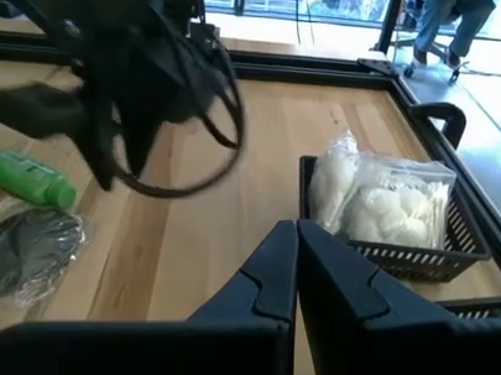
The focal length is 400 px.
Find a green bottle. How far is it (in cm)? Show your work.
Pixel: (14, 171)
Edge pixels: (20, 197), (38, 162)
Apparent size = sqrt((38 - 20)^2 + (197 - 162)^2) = 39 px
True size: about 3.7 cm
Distance from the camera = focal length * true size / apparent size = 400 * 3.7 / 39 = 37.9 cm
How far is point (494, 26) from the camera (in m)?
3.443
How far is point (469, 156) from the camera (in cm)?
216.5
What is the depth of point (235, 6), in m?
3.570
